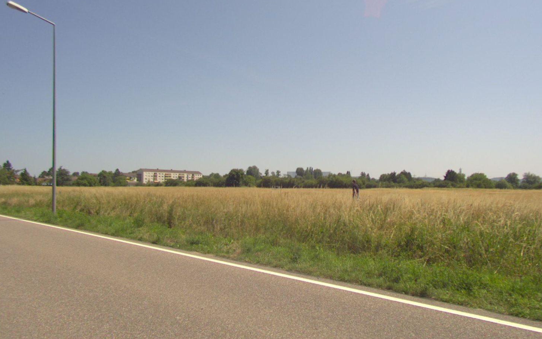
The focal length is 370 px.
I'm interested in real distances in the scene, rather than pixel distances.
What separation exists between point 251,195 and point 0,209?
16.4 meters

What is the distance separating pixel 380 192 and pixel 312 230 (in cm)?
436

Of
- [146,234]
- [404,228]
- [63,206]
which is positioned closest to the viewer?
[404,228]

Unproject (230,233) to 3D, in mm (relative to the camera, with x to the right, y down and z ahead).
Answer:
(-1042, 1582, 9538)

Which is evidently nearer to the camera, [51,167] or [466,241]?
[466,241]

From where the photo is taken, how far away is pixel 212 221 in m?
10.7

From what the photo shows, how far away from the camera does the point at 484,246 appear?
577 cm

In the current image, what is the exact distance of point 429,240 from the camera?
20.9 feet

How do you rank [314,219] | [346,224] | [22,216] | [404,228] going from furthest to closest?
[22,216] → [314,219] → [346,224] → [404,228]

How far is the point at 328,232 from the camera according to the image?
784cm

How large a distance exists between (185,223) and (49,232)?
438cm

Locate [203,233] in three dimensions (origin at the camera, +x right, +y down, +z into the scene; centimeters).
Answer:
(-183, 169, 1005)

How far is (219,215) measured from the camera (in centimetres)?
1084

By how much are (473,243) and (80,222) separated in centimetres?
1198

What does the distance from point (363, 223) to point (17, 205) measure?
914 inches

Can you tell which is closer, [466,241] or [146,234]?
[466,241]

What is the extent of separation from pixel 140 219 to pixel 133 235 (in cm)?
163

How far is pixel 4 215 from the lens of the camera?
62.7 ft

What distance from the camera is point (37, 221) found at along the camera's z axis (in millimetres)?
15378

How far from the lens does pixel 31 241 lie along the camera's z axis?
989 centimetres

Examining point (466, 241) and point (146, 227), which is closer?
point (466, 241)

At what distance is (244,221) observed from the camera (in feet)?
32.0

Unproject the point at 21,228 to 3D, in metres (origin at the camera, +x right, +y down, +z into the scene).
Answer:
(-8.84, 2.03, 13.41)
